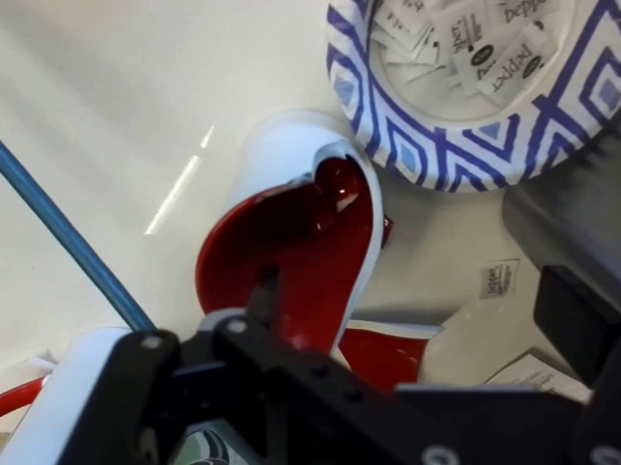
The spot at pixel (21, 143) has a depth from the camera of 257 millimeters.
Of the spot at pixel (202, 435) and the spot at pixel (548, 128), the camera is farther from the spot at pixel (202, 435).
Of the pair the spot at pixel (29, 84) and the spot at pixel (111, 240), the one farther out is the spot at pixel (111, 240).
